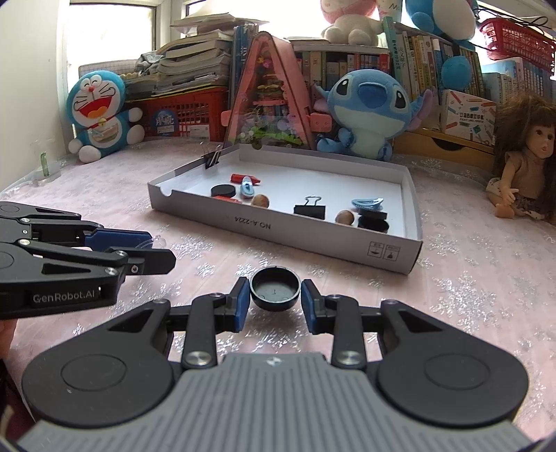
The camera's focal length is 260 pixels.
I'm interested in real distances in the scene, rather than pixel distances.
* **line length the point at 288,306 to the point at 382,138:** 35.1 cm
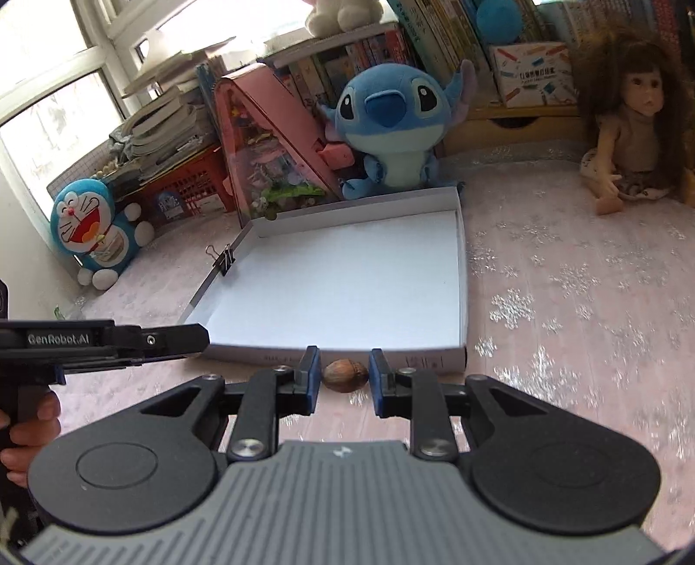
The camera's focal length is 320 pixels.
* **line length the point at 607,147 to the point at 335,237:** 38.4 cm
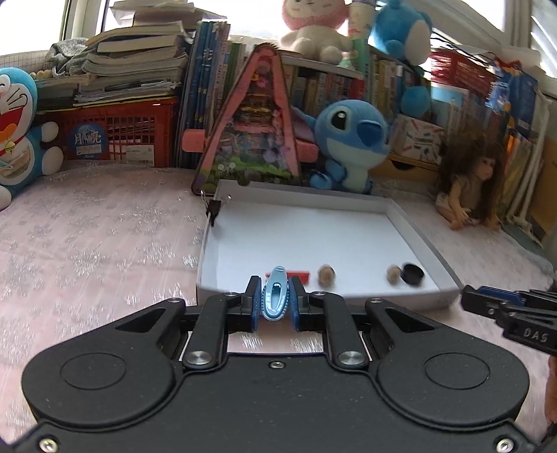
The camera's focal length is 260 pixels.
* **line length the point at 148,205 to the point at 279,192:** 20.1 cm
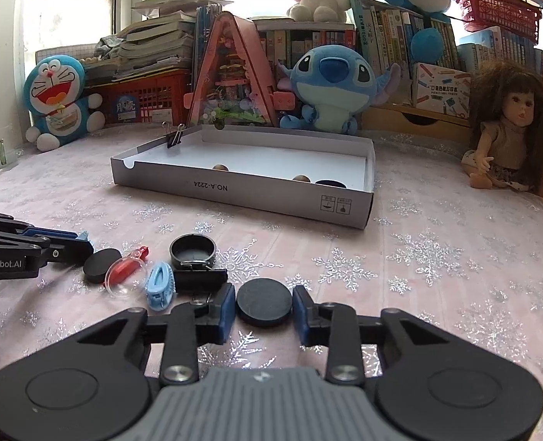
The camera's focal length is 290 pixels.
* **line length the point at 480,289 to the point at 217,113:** 48.9 cm
